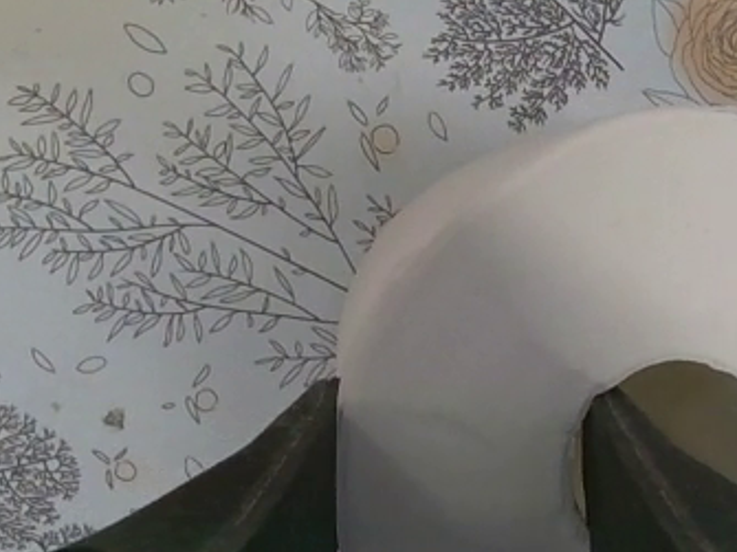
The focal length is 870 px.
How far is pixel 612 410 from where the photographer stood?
122 mm

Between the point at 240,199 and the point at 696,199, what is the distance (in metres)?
0.13

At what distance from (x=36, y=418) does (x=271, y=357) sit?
0.06m

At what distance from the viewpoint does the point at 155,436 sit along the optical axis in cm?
23.4

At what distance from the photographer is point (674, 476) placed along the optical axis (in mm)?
95

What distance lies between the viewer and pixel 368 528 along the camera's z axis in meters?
0.13

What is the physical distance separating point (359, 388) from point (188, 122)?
118 millimetres

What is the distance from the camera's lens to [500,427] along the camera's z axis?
0.13 metres

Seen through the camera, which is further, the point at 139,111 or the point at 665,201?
the point at 139,111

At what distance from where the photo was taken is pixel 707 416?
5.42 inches

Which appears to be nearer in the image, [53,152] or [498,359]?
[498,359]

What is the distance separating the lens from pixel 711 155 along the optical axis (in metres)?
0.12

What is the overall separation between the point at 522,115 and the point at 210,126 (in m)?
0.08

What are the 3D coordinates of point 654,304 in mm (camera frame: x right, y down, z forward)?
(43, 4, 127)

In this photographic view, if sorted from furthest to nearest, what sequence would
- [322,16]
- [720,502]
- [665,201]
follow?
[322,16] → [665,201] → [720,502]

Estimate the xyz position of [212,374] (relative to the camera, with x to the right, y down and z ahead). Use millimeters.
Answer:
(-40, 26, 232)

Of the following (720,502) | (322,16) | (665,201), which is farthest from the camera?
(322,16)

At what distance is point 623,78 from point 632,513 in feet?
0.50

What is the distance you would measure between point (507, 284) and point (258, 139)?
0.12m

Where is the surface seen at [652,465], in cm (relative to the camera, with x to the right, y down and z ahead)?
(3.4, 2.2, 9.9)

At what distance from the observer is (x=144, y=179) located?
227 millimetres

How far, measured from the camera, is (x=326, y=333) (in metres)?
0.23
